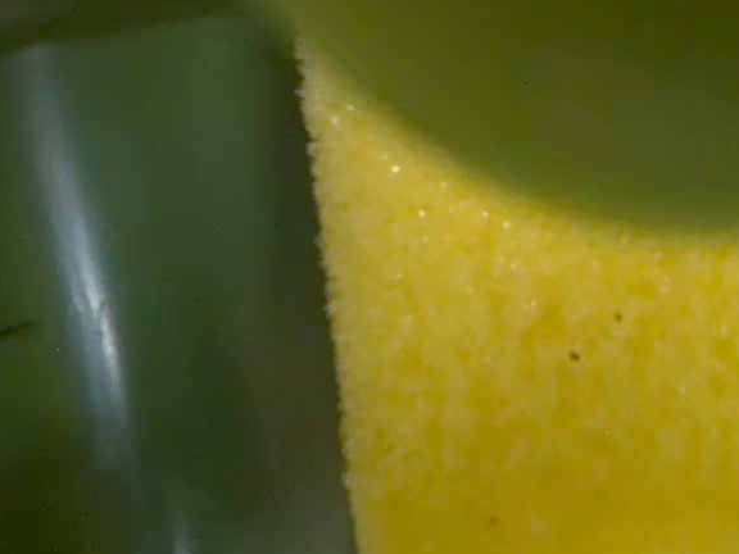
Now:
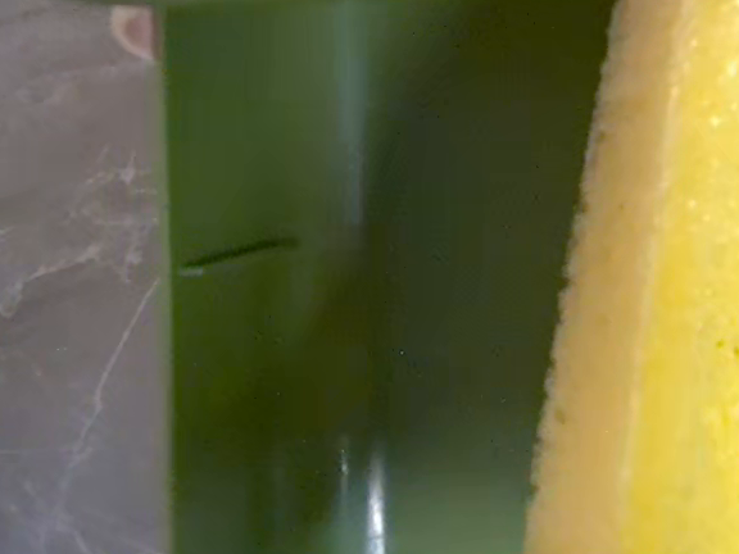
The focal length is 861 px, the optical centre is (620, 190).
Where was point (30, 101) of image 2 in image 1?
out of view
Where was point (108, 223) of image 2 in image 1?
out of view
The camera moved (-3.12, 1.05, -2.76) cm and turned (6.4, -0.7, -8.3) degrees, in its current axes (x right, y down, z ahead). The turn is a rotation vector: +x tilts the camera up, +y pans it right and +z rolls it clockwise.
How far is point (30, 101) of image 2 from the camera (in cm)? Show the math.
Same point in image 1: out of view, so can't triangulate
Estimated depth ≈ 25.5 cm
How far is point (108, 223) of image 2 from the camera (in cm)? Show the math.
Same point in image 1: out of view, so can't triangulate
Estimated depth ≈ 24.8 cm
